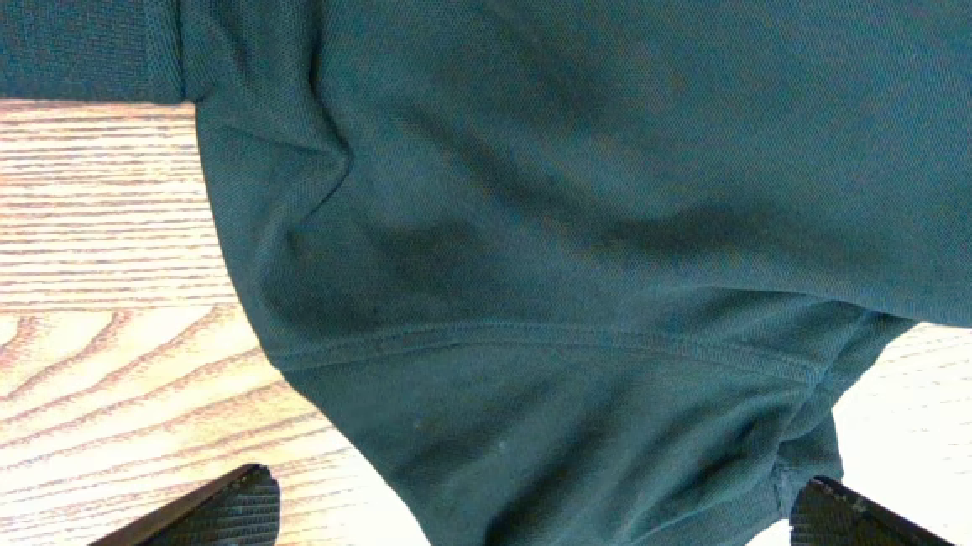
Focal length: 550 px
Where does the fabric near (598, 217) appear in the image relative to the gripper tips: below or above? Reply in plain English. The fabric near (598, 217) appears above the gripper tips in the image.
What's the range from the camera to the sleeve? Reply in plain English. Estimated at 14.5 centimeters.
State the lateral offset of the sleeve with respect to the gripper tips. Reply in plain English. Maybe 12.1 centimeters left.
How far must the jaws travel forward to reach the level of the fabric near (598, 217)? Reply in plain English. Looks like 9.7 centimeters.
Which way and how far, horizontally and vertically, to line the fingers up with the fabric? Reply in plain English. Needs 1.9 centimeters right and 2.1 centimeters up to point at the fabric.
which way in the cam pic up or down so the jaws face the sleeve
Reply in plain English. In the picture, up.
